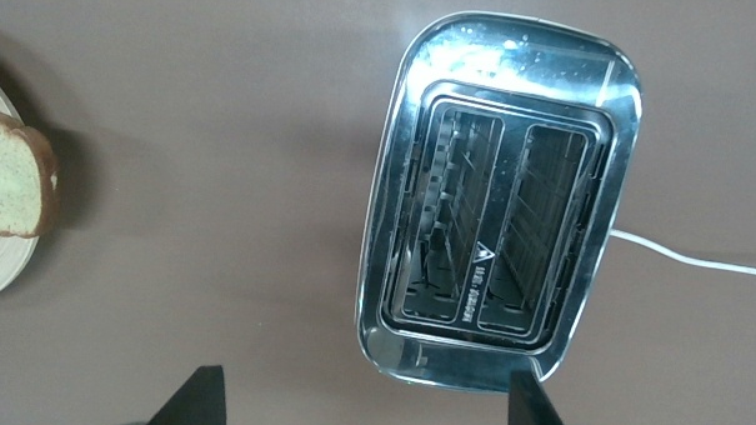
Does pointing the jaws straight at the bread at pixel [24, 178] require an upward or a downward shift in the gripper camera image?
up
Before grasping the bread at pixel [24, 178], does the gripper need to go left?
yes
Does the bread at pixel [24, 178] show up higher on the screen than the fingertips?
yes
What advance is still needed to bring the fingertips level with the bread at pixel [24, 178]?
approx. 27.1 cm
